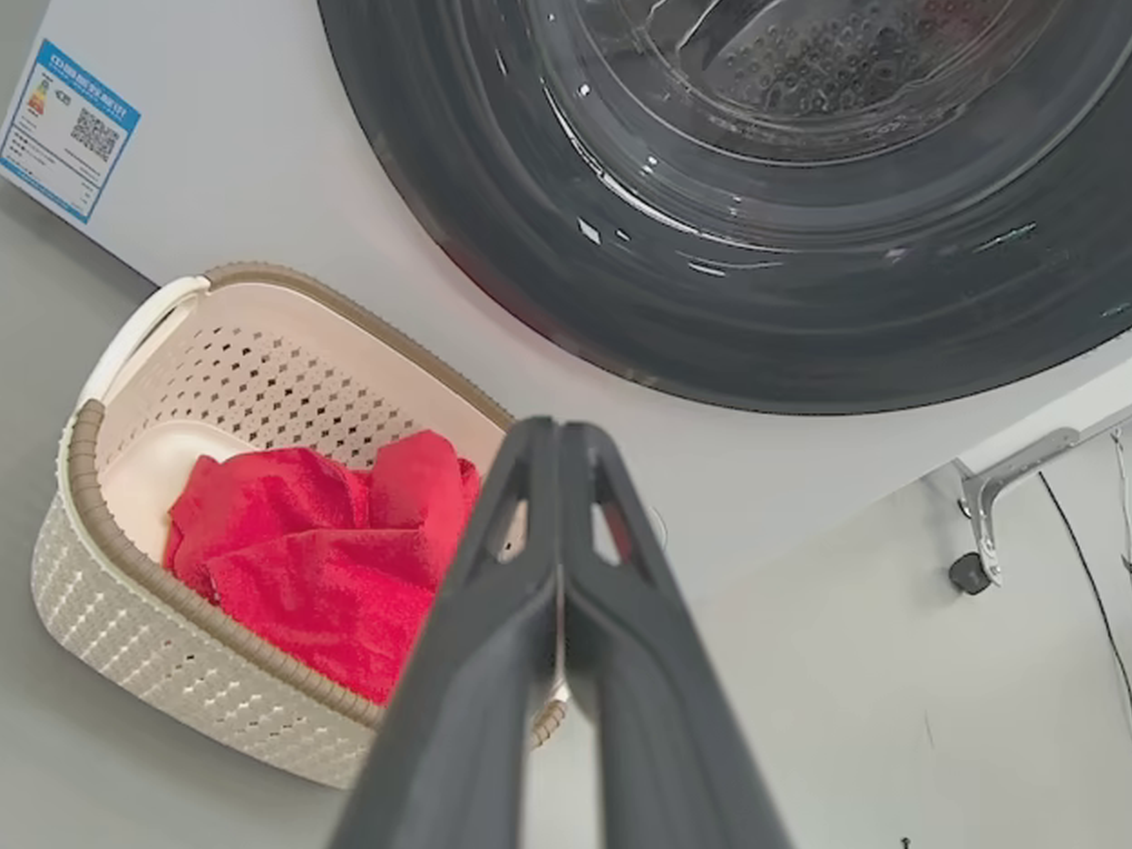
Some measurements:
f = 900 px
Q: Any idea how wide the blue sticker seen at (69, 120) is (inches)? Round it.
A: 3 in.
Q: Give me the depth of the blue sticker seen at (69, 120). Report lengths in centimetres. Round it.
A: 51 cm.
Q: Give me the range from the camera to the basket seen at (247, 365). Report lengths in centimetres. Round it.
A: 53 cm.
